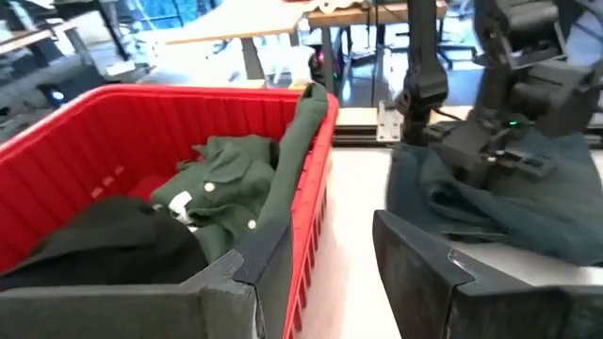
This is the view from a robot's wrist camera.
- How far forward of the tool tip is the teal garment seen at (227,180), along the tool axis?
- 274 millimetres along the approach axis.
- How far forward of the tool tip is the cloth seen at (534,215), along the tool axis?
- 268 millimetres along the approach axis.
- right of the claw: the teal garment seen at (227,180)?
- no
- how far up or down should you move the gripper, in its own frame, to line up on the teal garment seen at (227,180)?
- Shift 90 millimetres down.
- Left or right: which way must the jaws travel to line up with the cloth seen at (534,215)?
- Right.
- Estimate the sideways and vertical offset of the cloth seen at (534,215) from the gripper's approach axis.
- It's 300 millimetres right and 138 millimetres down in the gripper's frame.
